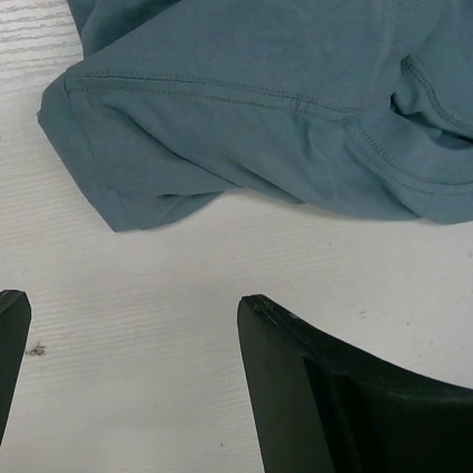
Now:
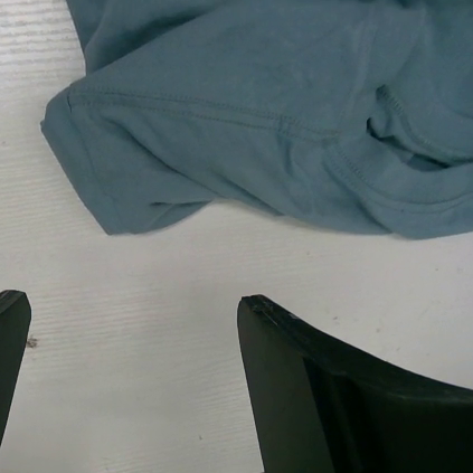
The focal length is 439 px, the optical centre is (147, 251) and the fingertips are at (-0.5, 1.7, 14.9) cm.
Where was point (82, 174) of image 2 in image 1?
[84, 168]
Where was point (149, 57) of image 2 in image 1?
[151, 35]
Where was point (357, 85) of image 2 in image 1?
[380, 56]
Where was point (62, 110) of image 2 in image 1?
[59, 97]
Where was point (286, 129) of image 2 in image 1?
[303, 108]
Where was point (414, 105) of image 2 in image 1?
[441, 77]
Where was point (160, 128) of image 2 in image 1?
[166, 112]
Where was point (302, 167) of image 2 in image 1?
[322, 149]
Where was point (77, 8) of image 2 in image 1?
out of view
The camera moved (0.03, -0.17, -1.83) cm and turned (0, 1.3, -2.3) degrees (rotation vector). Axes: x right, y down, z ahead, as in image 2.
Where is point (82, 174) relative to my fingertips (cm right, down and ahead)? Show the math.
Match in image 1: (84, 168)
Lens distortion: small
With the camera's turn undone = (84, 168) rotated by (0, -1.3, 2.3) degrees = (77, 165)
Shift in y = 165 - 174 = -9 px, too small to triangulate
Estimated depth ≈ 23.4 cm
Right of the camera = (x - centre x) * depth / focal length = (82 - 147) * 23.4 / 439 = -3.5 cm
Down from the camera = (y - centre y) * depth / focal length = (174 - 251) * 23.4 / 439 = -4.1 cm
Offset = (right, down, depth) - fingertips = (-3.5, -4.1, 23.4) - (-0.5, 1.7, 14.9) = (-3.0, -5.8, 8.5) cm
Between the fingers? no
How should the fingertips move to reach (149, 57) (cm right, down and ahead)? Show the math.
Match in image 1: (151, 35)
Lens distortion: small
With the camera's turn undone = (151, 35) rotated by (0, -1.3, 2.3) degrees = (150, 35)
Shift in y = 35 - 57 = -22 px
Pixels from centre = 35 - 251 = -216 px
Depth = (focal length * move down - pixels from centre * move ahead) / shift = (439 * (-0.17) - (-216) * (-1.83)) / (-22) = (-74.63 - 395.28) / (-22) = -469.91 / (-22) = 21.4 cm
Right of the camera = (x - centre x) * depth / focal length = (149 - 147) * 21.4 / 439 = 0.1 cm
Down from the camera = (y - centre y) * depth / focal length = (57 - 251) * 21.4 / 439 = -9.5 cm
Offset = (right, down, depth) - fingertips = (0.1, -9.5, 21.4) - (-0.5, 1.7, 14.9) = (0.6, -11.2, 6.5) cm
Between the fingers? no
